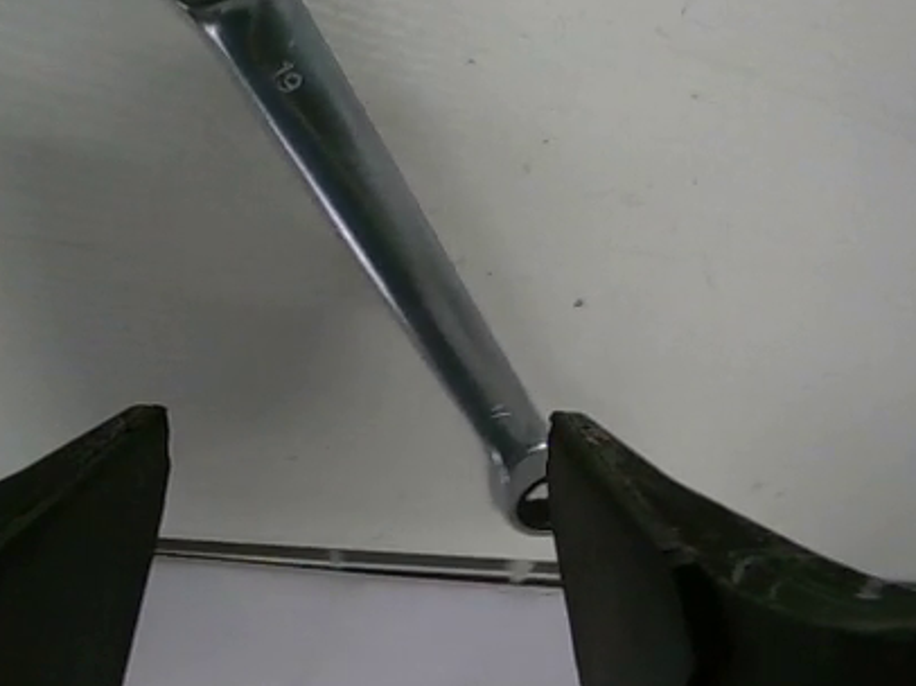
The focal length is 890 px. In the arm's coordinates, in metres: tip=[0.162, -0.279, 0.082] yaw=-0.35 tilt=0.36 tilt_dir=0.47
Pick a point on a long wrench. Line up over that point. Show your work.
Long wrench: at (357, 186)
Where the gripper would land: (287, 231)
Offset right in the picture ≈ 0.016 m
Offset up in the picture ≈ 0.011 m
Picture right, in the arm's axes = (cos(yaw), sin(yaw)) = (cos(-0.35), sin(-0.35)) = (0.939, -0.343)
Picture up, in the arm's axes = (-sin(yaw), cos(yaw)) = (0.343, 0.939)
Move = offset right × picture right + offset up × picture up = 0.016 × (0.939, -0.343) + 0.011 × (0.343, 0.939) = (0.019, 0.005) m
Target = tip + move = (0.162, -0.279) + (0.019, 0.005) = (0.181, -0.274) m
Distance to move = √(0.019² + 0.005²) = 0.01965 m
Lined up already (within 0.02 m)? 0.01965 < 0.02, so yes
